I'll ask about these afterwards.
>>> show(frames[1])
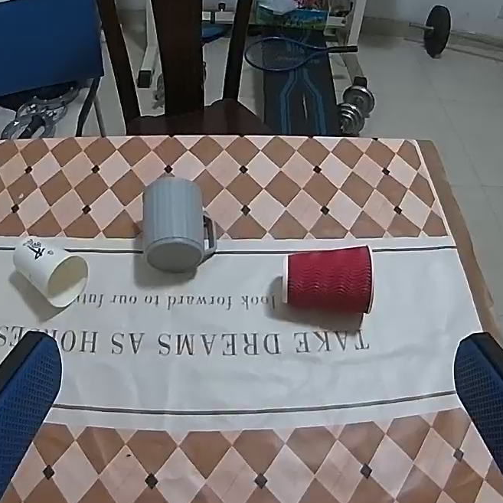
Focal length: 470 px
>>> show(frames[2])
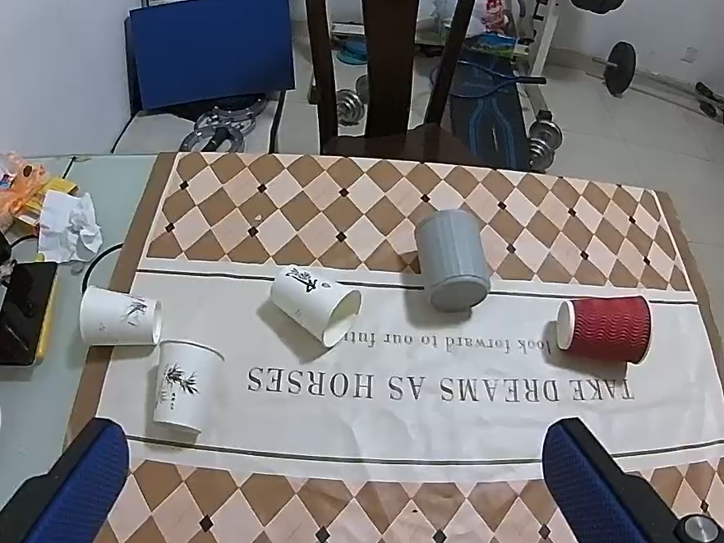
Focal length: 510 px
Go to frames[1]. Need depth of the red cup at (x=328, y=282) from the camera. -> 22.1in, roughly.
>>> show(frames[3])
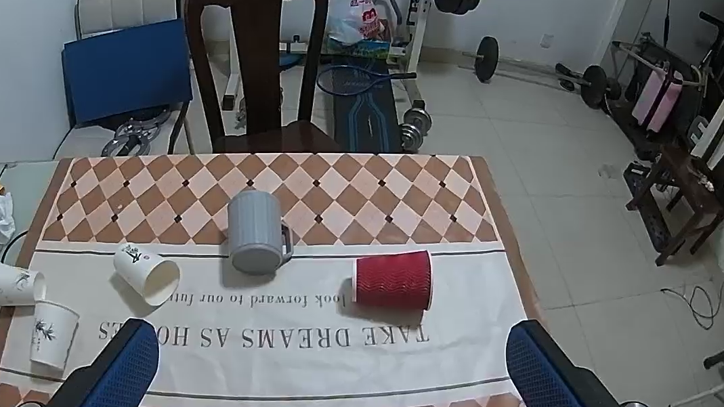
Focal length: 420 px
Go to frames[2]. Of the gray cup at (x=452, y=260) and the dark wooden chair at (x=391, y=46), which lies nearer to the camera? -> The gray cup is the nearer one.
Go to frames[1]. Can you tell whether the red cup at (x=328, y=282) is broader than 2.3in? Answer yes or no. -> yes
